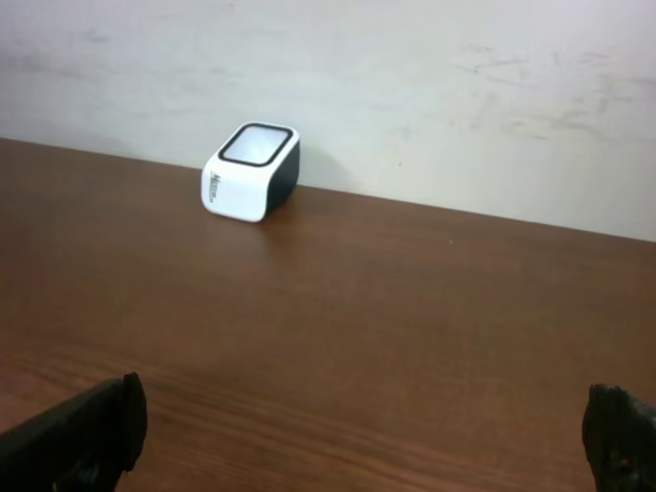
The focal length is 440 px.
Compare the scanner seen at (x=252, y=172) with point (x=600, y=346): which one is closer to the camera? point (x=600, y=346)
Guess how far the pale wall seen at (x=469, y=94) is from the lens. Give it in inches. 21.1
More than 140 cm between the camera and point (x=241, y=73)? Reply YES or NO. NO
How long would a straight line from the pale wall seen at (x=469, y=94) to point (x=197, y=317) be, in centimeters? 40.7
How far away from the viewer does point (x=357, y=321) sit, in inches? 15.4
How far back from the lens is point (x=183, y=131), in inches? 26.6
